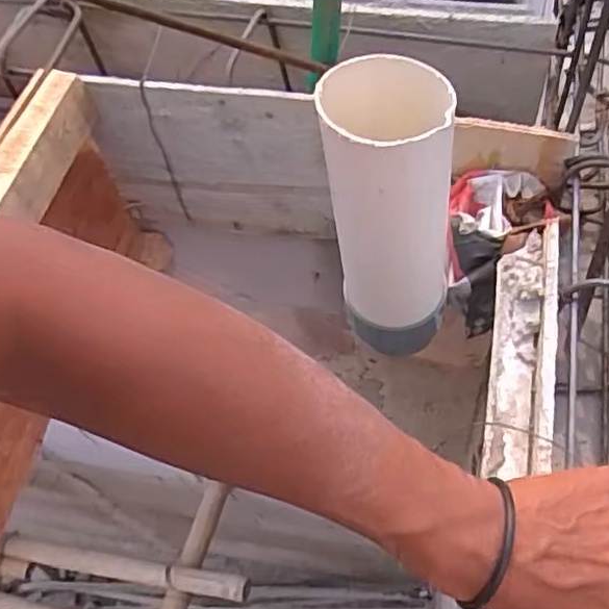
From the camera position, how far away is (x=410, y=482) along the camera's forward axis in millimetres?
297

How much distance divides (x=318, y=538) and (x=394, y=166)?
2.432 metres

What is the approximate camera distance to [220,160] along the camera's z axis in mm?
684

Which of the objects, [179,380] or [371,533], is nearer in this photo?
[179,380]

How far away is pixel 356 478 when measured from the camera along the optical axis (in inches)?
11.24

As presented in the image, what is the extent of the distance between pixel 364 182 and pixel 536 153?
0.261m

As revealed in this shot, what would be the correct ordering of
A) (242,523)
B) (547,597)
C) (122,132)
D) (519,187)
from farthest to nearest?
(242,523)
(122,132)
(519,187)
(547,597)

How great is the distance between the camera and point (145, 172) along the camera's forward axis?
74.1 cm

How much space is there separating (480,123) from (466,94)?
201 mm

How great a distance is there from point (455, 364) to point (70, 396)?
0.757 meters

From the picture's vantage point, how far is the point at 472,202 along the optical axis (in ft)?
1.936

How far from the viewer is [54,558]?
2.051 meters

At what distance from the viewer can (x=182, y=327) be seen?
258 mm

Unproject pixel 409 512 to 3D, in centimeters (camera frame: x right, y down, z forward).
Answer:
(4.6, 9.0, 28.9)

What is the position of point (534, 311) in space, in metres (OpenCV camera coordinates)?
(0.178, 0.006, 0.498)

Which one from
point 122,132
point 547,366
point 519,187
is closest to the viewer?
point 547,366

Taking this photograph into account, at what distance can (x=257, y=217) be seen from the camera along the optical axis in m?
0.752

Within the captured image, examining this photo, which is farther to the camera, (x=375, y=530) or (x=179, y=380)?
(x=375, y=530)

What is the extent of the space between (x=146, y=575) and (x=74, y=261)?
189.0 centimetres

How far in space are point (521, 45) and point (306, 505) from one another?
535 millimetres

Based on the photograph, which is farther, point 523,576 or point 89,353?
point 523,576

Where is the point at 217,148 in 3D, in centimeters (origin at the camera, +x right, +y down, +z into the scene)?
(-8.7, -15.7, 66.9)

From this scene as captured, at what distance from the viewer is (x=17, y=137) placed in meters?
0.599
